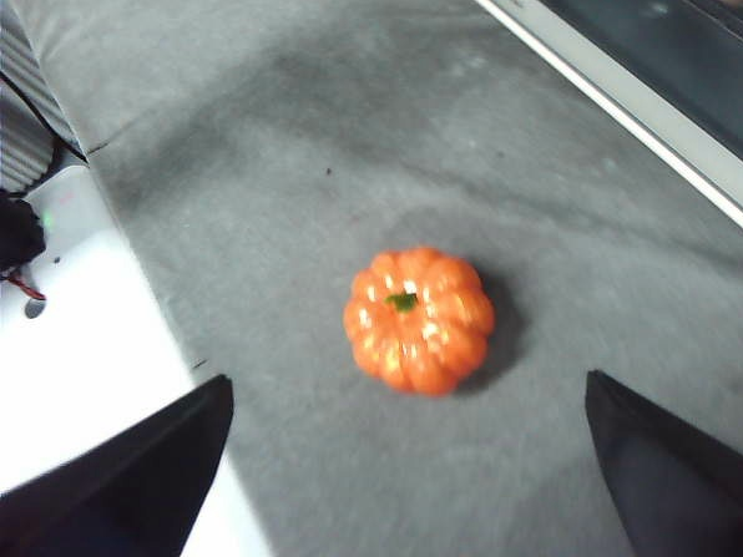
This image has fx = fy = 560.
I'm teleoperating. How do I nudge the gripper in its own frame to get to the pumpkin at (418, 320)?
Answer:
Right by 0.4 cm, down by 6.6 cm, forward by 15.7 cm
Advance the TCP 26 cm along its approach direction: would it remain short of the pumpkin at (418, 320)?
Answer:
No
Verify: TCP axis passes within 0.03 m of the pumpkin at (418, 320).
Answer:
No
